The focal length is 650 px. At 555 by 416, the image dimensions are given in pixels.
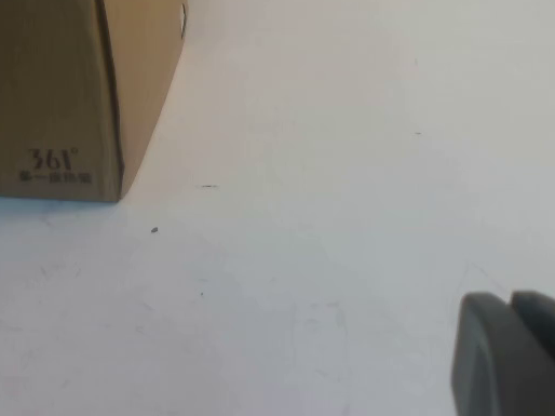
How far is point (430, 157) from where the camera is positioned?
1.320 feet

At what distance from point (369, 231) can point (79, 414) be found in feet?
0.561

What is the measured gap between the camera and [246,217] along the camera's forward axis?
35.1 centimetres

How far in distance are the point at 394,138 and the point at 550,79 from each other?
5.95 inches

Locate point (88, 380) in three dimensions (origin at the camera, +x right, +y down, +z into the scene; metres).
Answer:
(-0.077, 0.071, 0.263)

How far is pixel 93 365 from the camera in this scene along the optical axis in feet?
0.883

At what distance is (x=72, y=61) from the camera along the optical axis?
290 mm

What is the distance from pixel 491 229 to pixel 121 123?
200mm

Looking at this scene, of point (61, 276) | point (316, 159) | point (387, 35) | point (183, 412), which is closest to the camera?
point (183, 412)

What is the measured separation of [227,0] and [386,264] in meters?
0.363

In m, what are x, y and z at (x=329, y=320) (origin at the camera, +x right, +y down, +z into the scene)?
(0.024, 0.051, 0.294)

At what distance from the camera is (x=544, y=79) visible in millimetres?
488

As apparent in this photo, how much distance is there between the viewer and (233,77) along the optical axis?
18.76 inches

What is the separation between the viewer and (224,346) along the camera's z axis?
280mm

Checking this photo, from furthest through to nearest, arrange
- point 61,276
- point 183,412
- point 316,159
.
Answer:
point 316,159
point 61,276
point 183,412

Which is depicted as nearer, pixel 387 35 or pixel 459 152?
pixel 459 152

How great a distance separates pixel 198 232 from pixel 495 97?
0.811 feet

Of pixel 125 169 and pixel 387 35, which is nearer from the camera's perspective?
pixel 125 169

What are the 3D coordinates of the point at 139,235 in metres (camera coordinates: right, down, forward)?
(-0.072, 0.014, 0.336)

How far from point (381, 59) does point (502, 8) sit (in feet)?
0.543

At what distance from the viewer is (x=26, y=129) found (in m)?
0.316

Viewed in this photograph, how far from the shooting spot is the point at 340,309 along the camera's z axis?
300 mm

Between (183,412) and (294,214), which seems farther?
(294,214)
